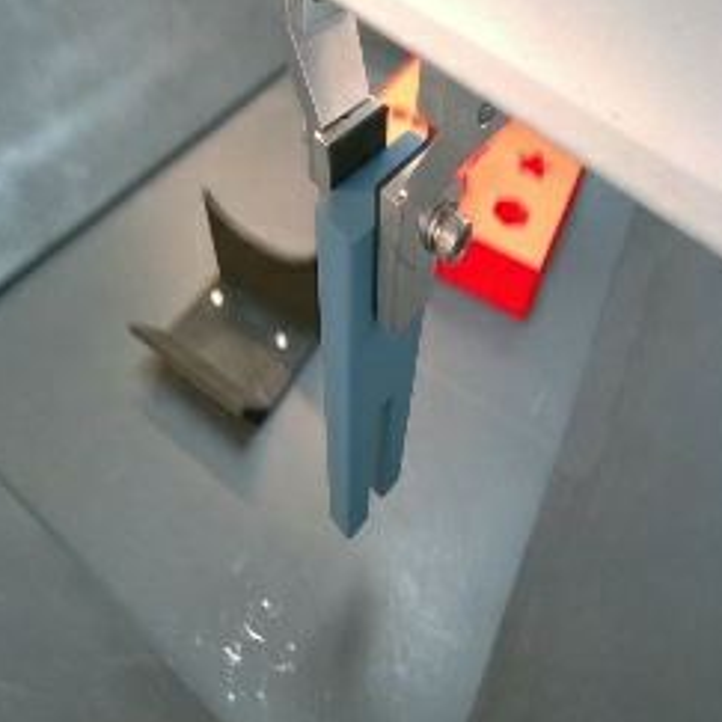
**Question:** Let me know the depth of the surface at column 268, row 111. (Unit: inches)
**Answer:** About 24.5 in.

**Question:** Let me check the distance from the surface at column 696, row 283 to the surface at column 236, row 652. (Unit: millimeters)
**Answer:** About 395 mm.

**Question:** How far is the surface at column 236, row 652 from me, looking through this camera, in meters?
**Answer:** About 0.288 m.

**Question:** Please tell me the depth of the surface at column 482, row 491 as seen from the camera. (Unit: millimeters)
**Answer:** About 347 mm.

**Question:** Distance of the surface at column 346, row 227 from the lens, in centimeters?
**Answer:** About 12.6 cm.

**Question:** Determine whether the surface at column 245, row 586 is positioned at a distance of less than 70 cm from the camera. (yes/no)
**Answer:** Yes.

